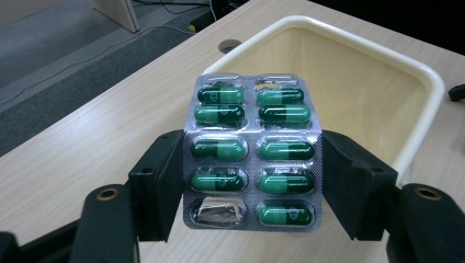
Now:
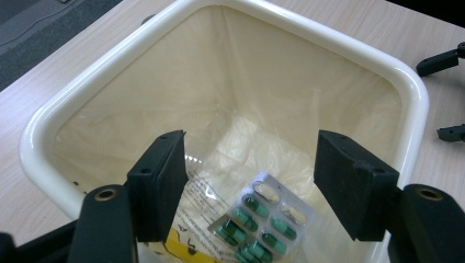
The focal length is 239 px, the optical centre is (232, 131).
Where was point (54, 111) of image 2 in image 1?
[212, 72]
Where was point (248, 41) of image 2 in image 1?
[315, 53]
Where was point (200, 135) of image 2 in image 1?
hidden
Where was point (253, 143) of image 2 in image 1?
hidden
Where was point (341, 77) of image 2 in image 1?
[382, 78]
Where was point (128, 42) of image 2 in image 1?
[248, 42]
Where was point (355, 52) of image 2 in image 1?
[394, 59]
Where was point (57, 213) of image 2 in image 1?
hidden
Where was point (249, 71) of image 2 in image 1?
[311, 76]
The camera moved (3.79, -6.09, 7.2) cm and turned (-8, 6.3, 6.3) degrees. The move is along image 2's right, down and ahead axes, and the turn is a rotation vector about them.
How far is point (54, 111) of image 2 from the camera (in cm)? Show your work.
In image 1: (212, 72)
Lens distortion: small
Corrected for the turn = (212, 72) rotated by (8, -6.3, -6.3) degrees = (175, 38)
Disparity in x = 175 - 54 = 121 px
Pixels from centre = 175 - 232 = -57 px
Depth = (focal length * move right - pixels from centre * move ahead) / disparity = (239 * 3.79 - (-57) * 7.2) / 121 = (905.81 - (-410.4)) / 121 = 1316.21 / 121 = 10.9 cm
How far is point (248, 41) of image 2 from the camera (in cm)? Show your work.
In image 1: (315, 53)
Lens distortion: small
Corrected for the turn = (315, 53) rotated by (8, -6.3, -6.3) degrees = (279, 9)
Disparity in y = 9 - 41 = -32 px
Pixels from centre = 9 - 131 = -122 px
Depth = (focal length * move down - pixels from centre * move ahead) / disparity = (239 * (-6.09) - (-122) * 7.2) / (-32) = (-1455.51 - (-878.4)) / (-32) = -577.11 / (-32) = 18.0 cm
